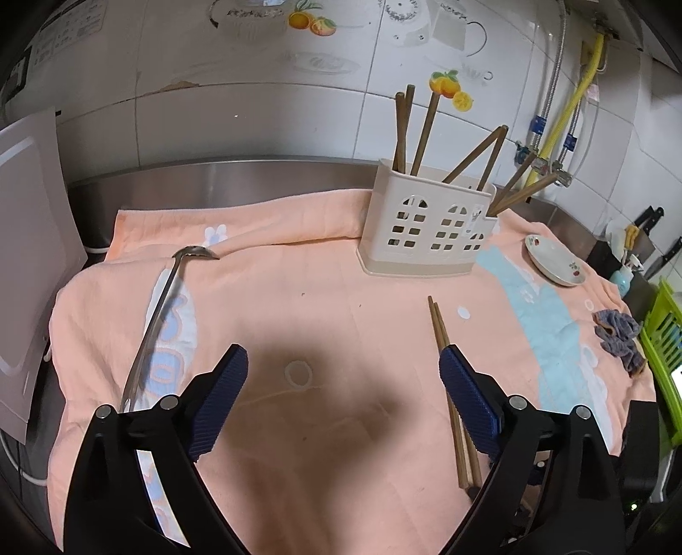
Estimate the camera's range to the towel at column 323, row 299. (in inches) 12 inches
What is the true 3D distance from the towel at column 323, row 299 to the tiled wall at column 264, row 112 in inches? 10 inches
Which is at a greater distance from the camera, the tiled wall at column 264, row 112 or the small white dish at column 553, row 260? the small white dish
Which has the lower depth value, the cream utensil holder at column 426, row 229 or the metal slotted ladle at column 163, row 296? the metal slotted ladle
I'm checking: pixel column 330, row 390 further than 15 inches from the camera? no
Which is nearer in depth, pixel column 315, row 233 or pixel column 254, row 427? pixel column 254, row 427
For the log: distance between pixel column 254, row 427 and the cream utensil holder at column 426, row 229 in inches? 11 inches
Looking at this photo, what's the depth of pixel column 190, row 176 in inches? 12 inches
